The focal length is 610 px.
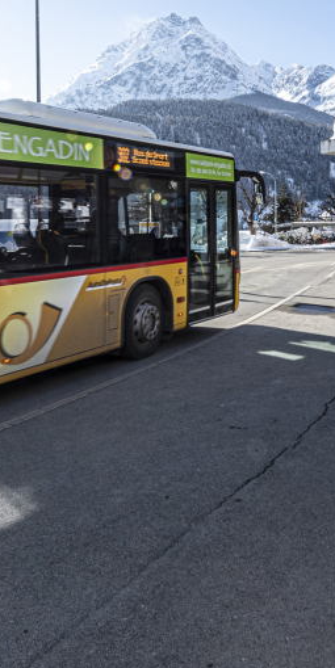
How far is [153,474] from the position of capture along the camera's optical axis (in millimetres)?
4649

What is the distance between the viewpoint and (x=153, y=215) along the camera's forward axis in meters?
8.23

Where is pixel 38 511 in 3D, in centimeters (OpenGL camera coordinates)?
(-82, -111, -419)

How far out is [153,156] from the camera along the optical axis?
26.9 ft

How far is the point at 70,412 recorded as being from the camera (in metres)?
6.26

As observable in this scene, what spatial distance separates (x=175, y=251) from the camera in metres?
8.82

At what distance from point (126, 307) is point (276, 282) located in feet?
36.4

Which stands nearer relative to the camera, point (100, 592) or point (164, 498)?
point (100, 592)

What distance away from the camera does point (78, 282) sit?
280 inches

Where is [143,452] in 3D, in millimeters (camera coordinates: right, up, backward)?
(-182, -918, -5093)

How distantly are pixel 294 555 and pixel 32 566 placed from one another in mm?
1417

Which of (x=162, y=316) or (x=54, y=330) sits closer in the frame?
(x=54, y=330)

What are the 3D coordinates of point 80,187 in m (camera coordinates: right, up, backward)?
(-1.02, 1.73, -7.01)

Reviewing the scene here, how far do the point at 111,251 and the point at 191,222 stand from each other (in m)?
2.01

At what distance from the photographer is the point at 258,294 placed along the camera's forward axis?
15.5m

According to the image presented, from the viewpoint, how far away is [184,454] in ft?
16.3

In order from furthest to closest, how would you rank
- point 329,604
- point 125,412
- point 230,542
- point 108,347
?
point 108,347
point 125,412
point 230,542
point 329,604

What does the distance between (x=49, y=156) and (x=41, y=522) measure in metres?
4.05

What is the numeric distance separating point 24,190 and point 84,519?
3.63 meters

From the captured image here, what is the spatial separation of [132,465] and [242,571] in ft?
5.29

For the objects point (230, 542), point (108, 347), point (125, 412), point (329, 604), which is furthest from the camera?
point (108, 347)

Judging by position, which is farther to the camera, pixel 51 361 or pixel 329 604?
pixel 51 361

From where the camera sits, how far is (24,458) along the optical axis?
5.08 metres
